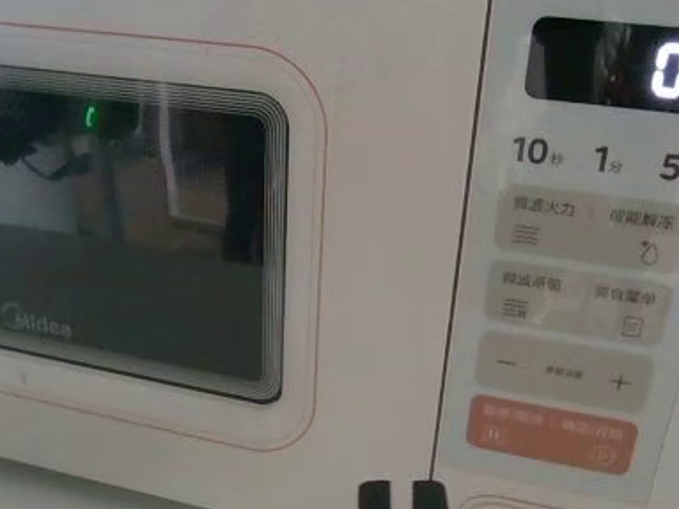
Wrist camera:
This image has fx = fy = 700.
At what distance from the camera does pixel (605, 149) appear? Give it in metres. Somewhere near 0.209 m.
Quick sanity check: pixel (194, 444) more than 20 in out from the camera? no
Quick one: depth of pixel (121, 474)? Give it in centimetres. Roughly 31.2 cm.
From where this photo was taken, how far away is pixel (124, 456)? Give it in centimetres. Roughly 30.8 cm from the viewpoint.
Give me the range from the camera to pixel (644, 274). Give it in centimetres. Approximately 21.8 cm.
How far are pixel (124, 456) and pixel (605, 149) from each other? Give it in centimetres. The distance is about 23.4 cm.
